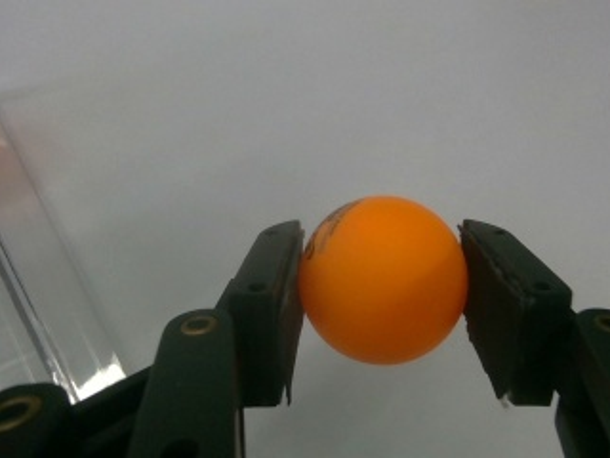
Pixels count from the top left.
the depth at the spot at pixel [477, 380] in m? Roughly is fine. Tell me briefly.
Depth: 0.20 m.
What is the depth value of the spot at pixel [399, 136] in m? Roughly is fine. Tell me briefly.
Approximately 0.24 m.
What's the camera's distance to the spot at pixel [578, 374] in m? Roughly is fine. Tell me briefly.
Somewhere near 0.06 m.
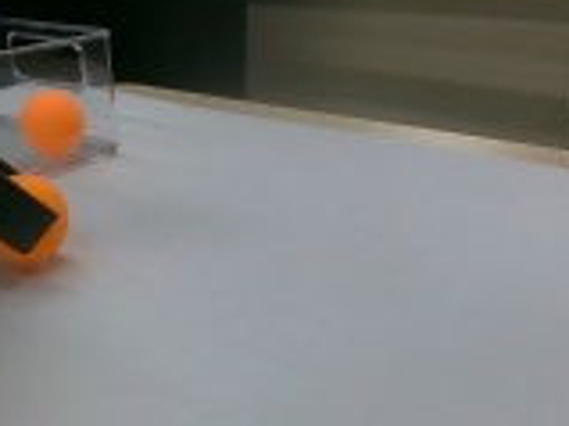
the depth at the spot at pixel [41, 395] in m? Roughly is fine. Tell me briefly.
Depth: 0.26 m.
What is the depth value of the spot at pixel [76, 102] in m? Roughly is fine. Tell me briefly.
Approximately 0.47 m.
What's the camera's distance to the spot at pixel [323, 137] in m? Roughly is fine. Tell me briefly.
Somewhere near 0.52 m.
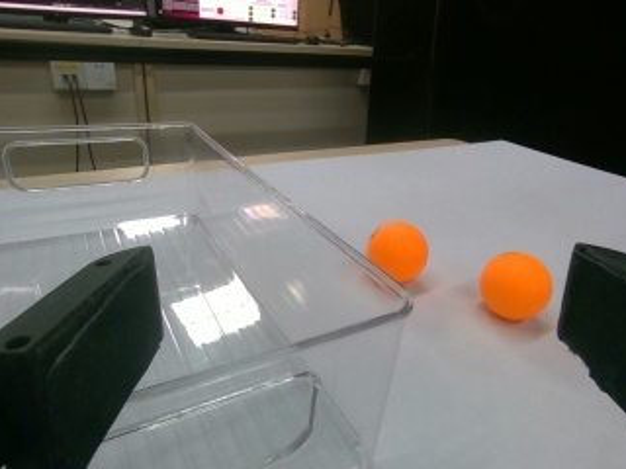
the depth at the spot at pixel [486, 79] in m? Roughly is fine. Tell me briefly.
Depth: 1.25 m.
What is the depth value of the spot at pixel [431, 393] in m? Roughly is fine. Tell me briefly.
Approximately 0.20 m.
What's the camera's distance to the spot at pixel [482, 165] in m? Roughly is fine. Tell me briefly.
Somewhere near 0.55 m.
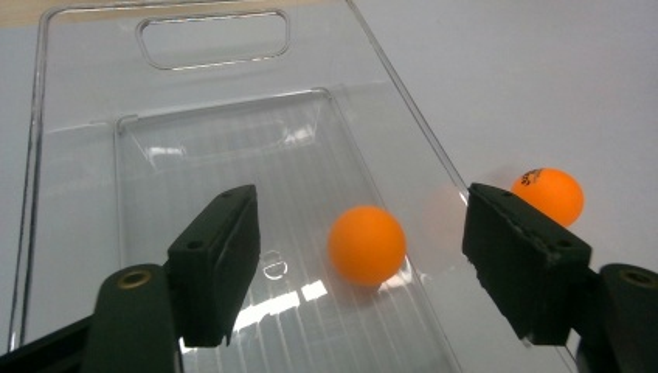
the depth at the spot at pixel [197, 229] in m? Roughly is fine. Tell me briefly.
Depth: 0.08 m.
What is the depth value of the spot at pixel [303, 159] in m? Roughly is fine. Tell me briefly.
Approximately 0.23 m.
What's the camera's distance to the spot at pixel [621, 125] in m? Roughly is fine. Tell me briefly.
Somewhere near 0.29 m.
